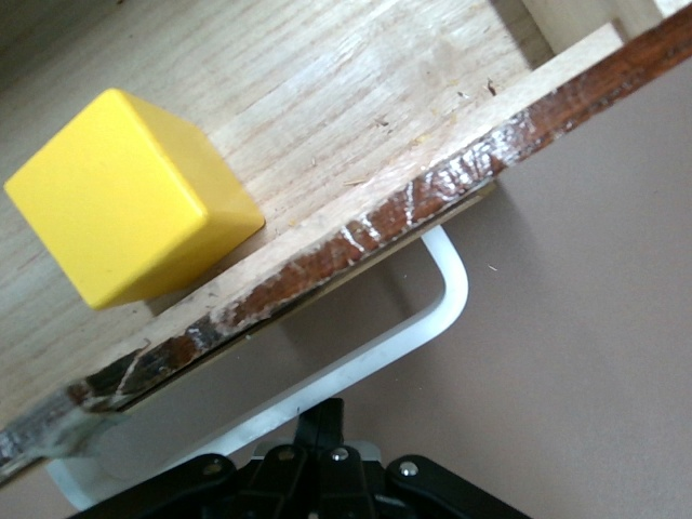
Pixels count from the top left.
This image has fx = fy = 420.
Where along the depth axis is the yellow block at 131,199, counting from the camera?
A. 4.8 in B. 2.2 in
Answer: A
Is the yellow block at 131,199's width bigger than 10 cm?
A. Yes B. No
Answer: B
